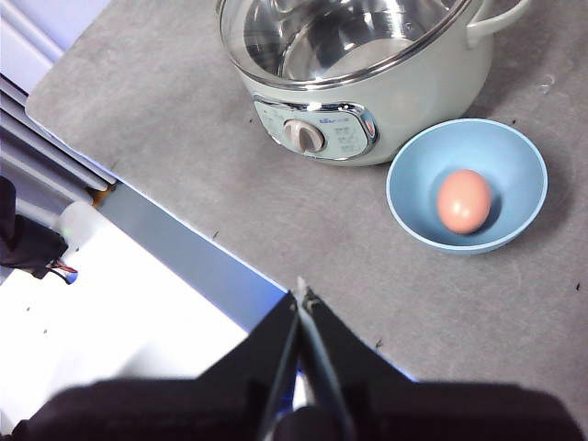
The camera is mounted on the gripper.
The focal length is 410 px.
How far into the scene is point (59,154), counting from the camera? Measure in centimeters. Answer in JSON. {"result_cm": 148.6}
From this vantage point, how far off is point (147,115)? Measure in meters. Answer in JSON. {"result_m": 0.603}
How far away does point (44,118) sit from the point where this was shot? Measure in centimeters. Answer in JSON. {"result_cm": 69.7}
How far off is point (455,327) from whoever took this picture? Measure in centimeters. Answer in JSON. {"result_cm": 34.5}
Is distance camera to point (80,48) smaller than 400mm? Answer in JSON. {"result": false}
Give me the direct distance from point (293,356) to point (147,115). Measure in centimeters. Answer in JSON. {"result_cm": 57.3}
